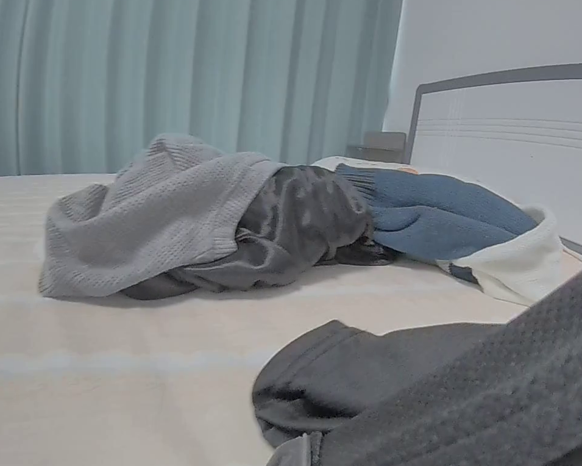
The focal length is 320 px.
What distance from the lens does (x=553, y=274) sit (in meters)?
0.263

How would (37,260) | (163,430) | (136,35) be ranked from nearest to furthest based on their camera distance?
1. (163,430)
2. (37,260)
3. (136,35)

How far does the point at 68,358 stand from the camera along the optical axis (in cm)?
13.9

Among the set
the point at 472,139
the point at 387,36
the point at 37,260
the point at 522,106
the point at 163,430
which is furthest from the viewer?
the point at 387,36

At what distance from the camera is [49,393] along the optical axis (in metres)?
0.113

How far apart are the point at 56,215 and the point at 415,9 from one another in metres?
1.668

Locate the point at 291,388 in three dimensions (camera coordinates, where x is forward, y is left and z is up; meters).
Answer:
(0.114, 0.000, -0.060)

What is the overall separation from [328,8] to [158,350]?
1644 millimetres

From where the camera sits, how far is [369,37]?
1422 millimetres

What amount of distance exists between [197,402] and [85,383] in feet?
0.185

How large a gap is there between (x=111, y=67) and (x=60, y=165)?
472 mm

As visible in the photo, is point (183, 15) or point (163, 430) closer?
point (163, 430)

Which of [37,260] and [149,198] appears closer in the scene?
[149,198]

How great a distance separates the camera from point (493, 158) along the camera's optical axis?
0.816 m

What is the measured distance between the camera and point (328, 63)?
1.429m

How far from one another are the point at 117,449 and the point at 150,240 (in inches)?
5.44

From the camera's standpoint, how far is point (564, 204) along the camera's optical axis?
58.8cm

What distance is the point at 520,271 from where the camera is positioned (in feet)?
0.869

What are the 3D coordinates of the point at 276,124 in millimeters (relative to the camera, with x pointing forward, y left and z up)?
(1422, 66, 491)

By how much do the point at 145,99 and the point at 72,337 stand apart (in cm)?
136.6

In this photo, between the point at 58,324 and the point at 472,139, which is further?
the point at 472,139

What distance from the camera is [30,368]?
4.92 inches

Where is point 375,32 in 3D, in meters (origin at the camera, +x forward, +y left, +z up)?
(1.418, -0.393, 0.999)
